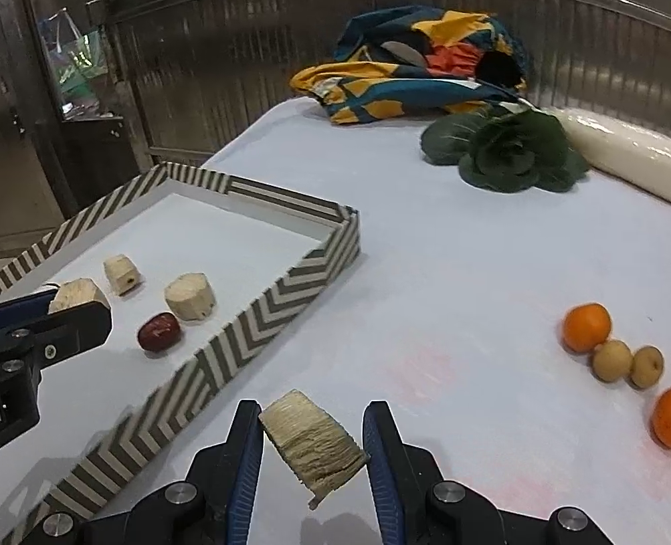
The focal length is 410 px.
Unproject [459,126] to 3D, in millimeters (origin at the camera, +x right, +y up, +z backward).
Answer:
(130, 153, -397)

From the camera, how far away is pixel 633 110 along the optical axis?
0.479 meters

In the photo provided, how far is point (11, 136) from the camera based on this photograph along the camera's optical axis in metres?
1.406

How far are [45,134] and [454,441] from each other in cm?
202.2

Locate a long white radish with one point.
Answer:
[663, 170]

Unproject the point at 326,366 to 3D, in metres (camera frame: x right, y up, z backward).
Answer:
(-0.005, -0.051, -0.222)

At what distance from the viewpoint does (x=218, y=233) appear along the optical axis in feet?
1.078

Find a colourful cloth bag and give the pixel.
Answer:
[425,63]

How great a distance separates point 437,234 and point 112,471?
268 millimetres

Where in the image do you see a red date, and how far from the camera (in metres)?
(159,333), 0.226 metres

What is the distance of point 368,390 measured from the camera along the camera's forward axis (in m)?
0.208

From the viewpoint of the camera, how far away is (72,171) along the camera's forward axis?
166.0cm

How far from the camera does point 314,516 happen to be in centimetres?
15.7

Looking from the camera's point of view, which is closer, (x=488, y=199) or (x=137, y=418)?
(x=137, y=418)

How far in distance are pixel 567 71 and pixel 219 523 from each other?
68.6 cm

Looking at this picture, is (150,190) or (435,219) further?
(150,190)

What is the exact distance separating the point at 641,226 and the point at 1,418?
0.453m

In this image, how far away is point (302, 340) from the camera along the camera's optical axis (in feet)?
0.779

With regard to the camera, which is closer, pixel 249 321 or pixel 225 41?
pixel 249 321

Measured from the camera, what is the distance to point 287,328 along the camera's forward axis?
0.244m
